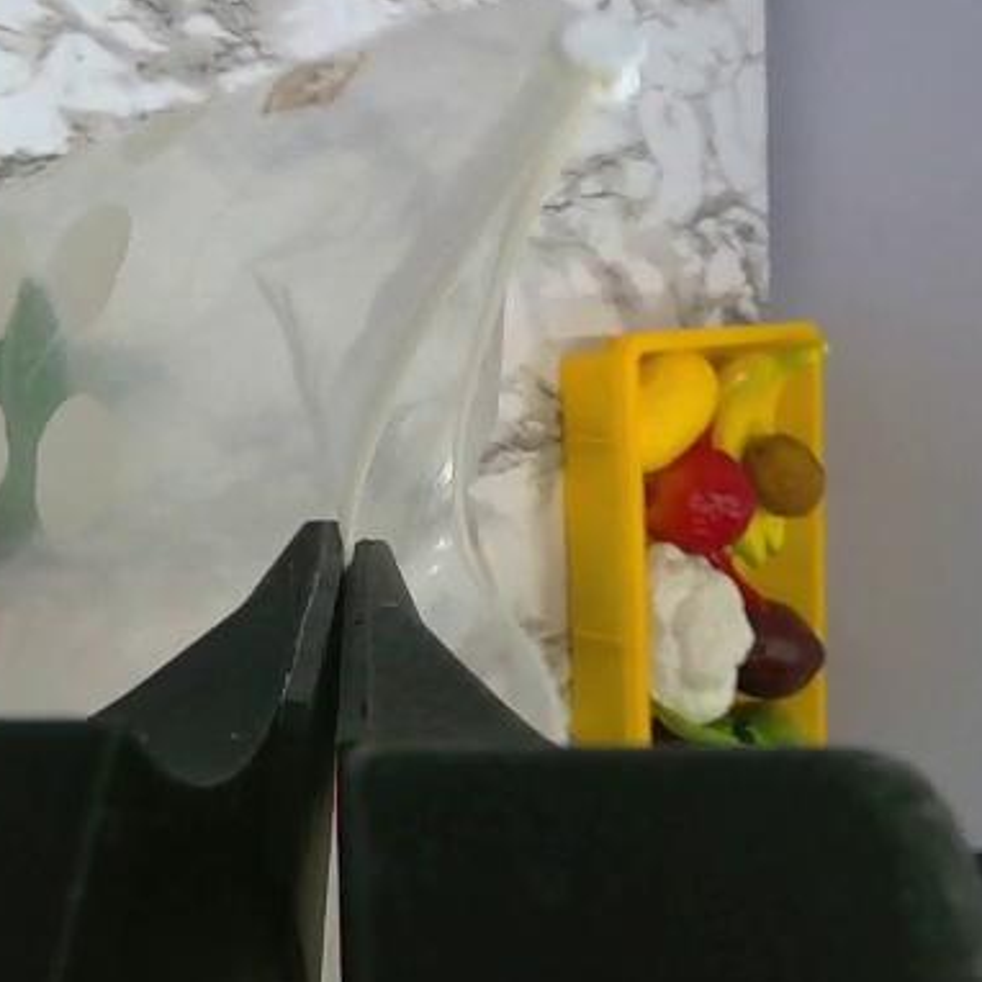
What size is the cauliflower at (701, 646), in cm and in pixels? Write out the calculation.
Actual span ≈ 10.2 cm
Edges: (699, 558), (703, 722)
Apparent span = √((703 − 699)² + (722 − 558)²) = 164 px
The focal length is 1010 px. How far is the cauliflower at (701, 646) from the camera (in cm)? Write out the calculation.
Depth = focal length × actual span / apparent span = 1010 × 10.2 / 164 = 62.8 cm
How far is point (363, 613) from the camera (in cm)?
10.7
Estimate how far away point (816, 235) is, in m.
0.82
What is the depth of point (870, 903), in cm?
3.1
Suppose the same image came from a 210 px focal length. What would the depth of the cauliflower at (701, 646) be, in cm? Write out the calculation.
Depth = focal length × actual span / apparent span = 210 × 10.2 / 164 = 13.1 cm
